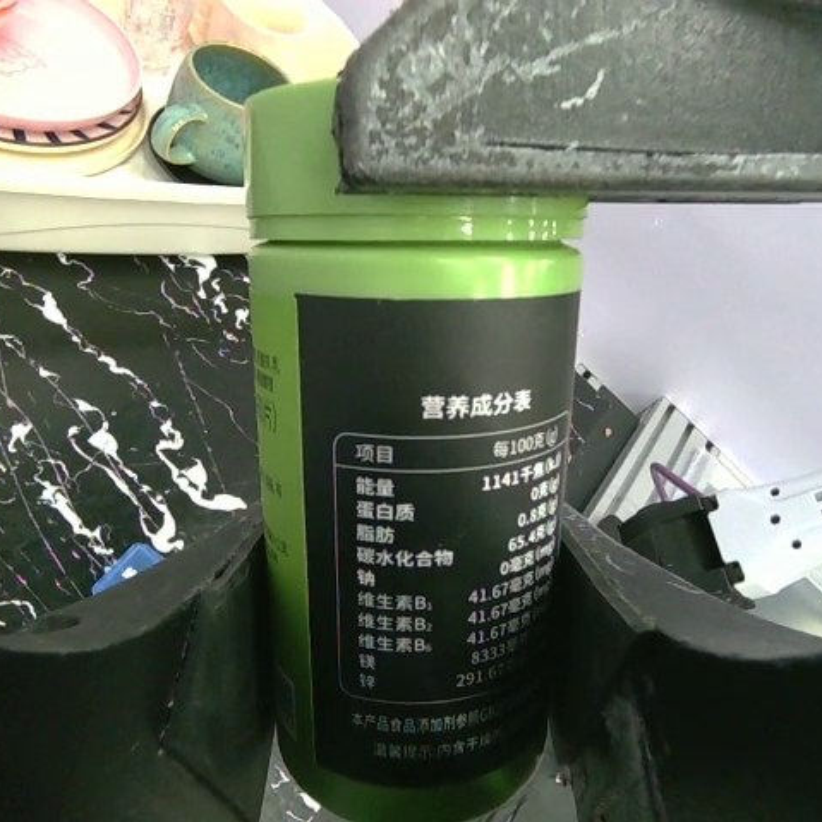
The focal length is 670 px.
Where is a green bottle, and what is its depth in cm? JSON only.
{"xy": [416, 316], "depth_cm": 8.3}
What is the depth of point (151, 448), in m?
0.44
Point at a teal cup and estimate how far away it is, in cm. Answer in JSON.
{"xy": [199, 124], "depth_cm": 53.6}
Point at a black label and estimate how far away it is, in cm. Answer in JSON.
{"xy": [436, 402], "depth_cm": 8.6}
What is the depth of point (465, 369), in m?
0.09
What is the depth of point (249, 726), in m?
0.11
